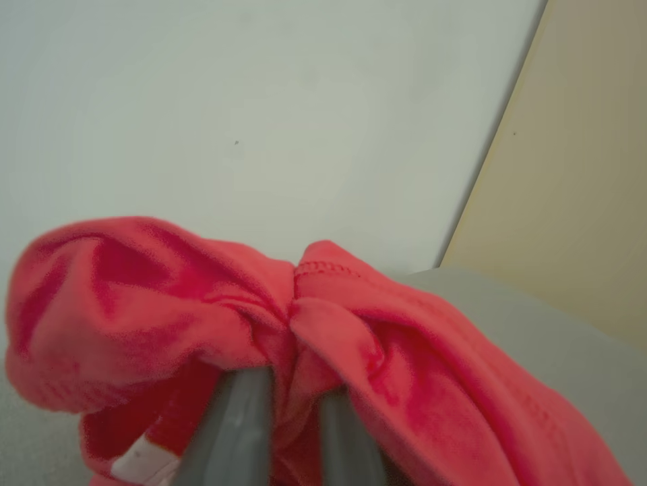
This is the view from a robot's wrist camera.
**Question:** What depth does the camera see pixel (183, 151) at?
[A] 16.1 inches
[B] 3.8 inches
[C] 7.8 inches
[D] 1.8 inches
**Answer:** A

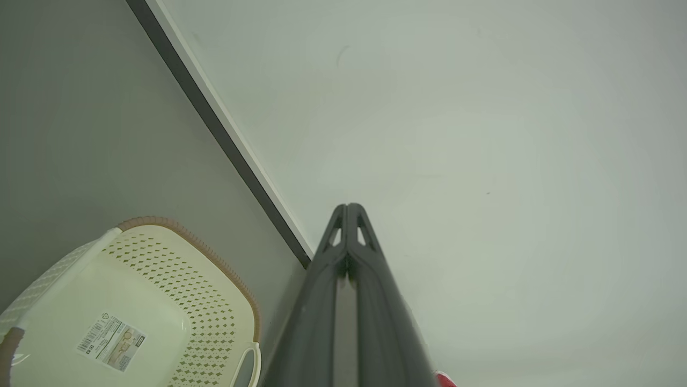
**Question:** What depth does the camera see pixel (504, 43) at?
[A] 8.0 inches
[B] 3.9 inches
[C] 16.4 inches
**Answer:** C

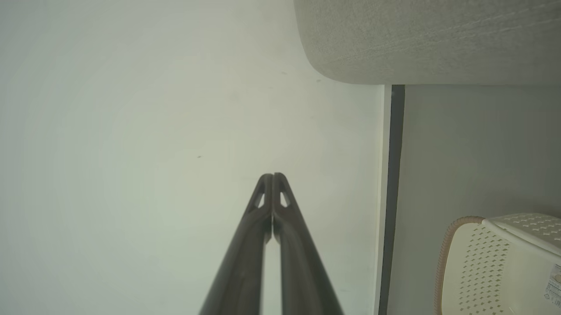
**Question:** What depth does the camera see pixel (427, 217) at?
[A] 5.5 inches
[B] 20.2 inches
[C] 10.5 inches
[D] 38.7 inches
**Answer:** B

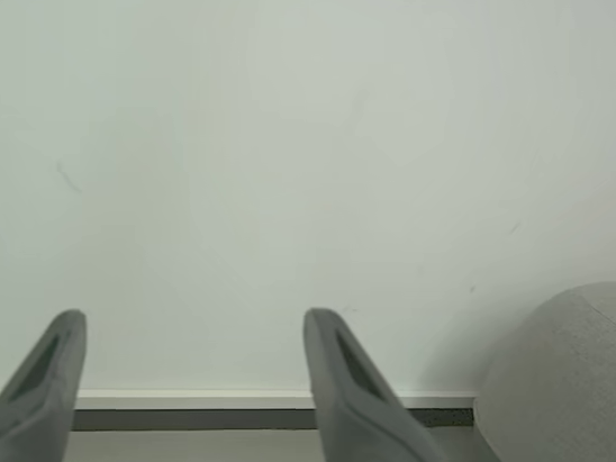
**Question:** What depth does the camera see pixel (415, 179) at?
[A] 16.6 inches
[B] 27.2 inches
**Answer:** B

